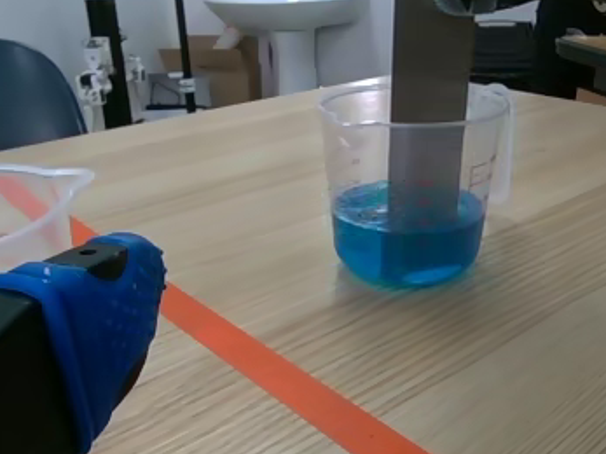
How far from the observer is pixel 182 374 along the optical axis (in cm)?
27.8

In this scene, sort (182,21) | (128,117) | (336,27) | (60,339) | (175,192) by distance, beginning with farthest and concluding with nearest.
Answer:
(336,27) → (182,21) → (128,117) → (175,192) → (60,339)

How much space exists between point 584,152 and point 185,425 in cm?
43.2

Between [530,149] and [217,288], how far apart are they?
33.5 cm

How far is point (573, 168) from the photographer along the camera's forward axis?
0.52m

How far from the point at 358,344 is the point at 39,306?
0.710 ft

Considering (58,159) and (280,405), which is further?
(58,159)

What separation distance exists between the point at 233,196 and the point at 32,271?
15.16 inches

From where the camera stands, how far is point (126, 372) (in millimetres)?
109

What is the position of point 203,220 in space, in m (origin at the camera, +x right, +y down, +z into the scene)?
(-0.063, -0.003, 0.439)

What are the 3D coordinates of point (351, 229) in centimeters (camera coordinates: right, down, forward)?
(2.4, 0.2, 34.2)

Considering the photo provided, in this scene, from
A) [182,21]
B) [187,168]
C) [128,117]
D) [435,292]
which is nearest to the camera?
[435,292]

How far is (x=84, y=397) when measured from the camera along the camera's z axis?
3.90 inches

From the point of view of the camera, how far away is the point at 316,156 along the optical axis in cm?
56.2

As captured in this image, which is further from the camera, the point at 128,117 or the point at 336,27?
the point at 336,27

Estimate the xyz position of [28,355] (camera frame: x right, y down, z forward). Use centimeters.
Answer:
(-3.6, 1.7, 9.0)

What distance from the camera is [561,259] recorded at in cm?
37.2

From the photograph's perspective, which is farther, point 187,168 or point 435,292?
point 187,168

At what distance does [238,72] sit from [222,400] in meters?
2.43

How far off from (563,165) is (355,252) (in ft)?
0.85

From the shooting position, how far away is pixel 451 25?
0.31m

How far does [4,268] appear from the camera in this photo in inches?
7.49

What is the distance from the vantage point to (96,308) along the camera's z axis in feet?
0.33
